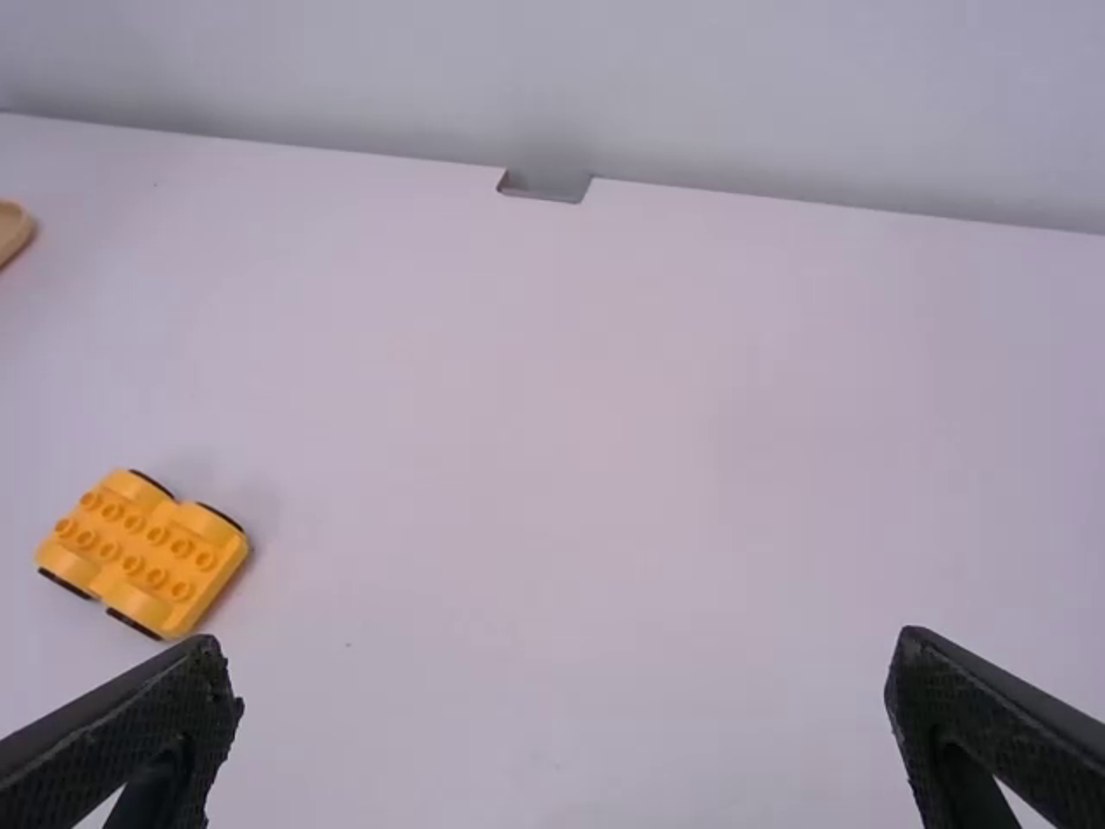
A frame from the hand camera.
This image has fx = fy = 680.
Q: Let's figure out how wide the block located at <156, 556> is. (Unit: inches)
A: 2.3
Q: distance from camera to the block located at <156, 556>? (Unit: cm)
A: 31.2
